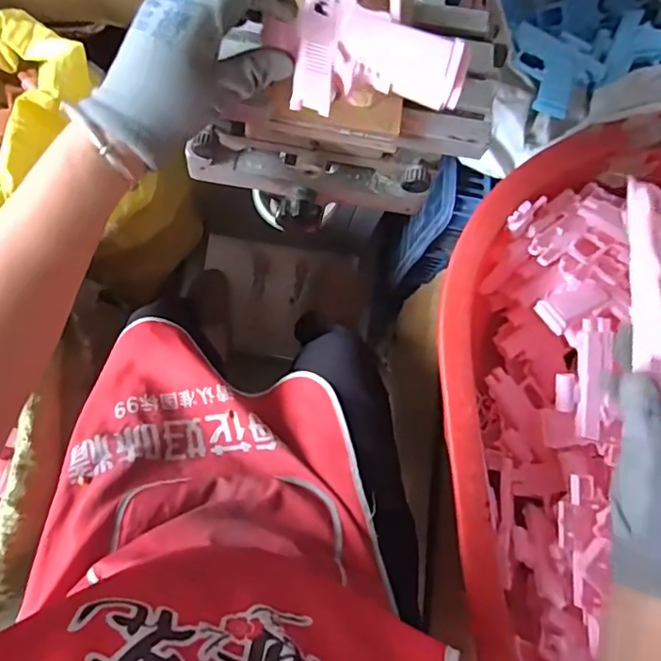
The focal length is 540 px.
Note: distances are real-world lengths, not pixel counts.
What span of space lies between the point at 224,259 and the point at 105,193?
2.745 ft

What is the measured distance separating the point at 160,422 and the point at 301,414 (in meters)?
0.161

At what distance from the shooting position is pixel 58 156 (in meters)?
0.287

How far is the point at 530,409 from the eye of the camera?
0.744 meters

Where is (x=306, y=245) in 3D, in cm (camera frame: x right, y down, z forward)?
(-5.3, -18.0, 112.2)

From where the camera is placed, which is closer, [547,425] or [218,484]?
[218,484]

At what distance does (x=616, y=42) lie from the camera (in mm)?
752

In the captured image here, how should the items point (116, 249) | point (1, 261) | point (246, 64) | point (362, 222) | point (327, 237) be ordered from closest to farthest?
point (1, 261), point (246, 64), point (116, 249), point (362, 222), point (327, 237)

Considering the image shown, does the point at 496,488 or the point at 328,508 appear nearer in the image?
the point at 328,508

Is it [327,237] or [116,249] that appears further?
[327,237]

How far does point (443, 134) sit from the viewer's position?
1.250 feet

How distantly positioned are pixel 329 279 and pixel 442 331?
53.8cm

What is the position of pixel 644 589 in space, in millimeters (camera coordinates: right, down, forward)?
(194, 160, 385)

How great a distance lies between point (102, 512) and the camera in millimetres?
519

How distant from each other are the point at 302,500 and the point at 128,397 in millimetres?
222

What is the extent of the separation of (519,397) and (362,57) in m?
0.539

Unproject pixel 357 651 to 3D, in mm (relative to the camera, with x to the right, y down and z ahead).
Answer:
(12, 173, 320)

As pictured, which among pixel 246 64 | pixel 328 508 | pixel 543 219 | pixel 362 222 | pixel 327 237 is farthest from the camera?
pixel 327 237

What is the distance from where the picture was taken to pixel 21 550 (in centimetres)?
58.1

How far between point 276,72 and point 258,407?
0.437m

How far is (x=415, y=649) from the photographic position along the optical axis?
13.24 inches

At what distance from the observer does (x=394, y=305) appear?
1104mm

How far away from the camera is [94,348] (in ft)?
2.281
